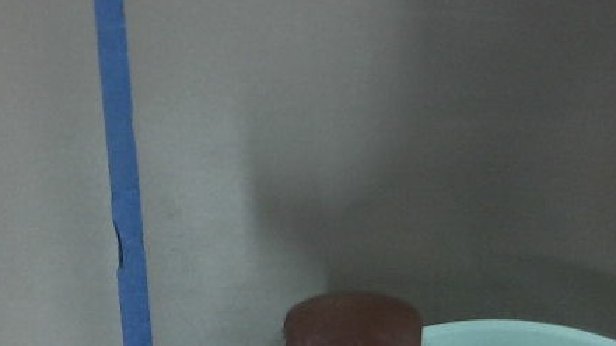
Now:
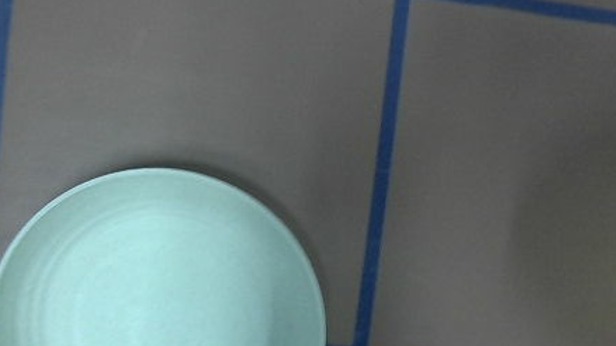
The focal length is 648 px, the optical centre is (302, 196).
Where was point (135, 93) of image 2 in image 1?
[365, 174]
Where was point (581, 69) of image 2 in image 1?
out of view
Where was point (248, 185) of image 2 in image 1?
[595, 306]
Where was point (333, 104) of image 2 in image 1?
out of view
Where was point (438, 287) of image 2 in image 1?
out of view
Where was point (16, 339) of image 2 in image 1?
out of view
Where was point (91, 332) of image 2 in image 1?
out of view
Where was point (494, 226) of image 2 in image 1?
out of view
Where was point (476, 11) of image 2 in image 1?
out of view
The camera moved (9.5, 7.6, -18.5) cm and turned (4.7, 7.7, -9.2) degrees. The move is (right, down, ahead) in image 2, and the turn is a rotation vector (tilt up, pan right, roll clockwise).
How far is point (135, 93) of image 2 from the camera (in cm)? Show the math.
In image 1: (365, 174)
Lens distortion: small
Corrected for the turn = (365, 174) rotated by (-4.7, -7.7, 9.2) degrees = (276, 230)
Shift in x = 276 - 135 = 141 px
Pixels from centre = 276 - 302 = -26 px
Depth = (focal length * move right - pixels from centre * move ahead) / shift = (648 * 9.5 - (-26) * (-18.5)) / 141 = (6156 - 481) / 141 = 5675 / 141 = 40.2 cm
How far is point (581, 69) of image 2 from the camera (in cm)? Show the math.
In image 1: out of view, so can't triangulate
Depth ≈ 42.4 cm
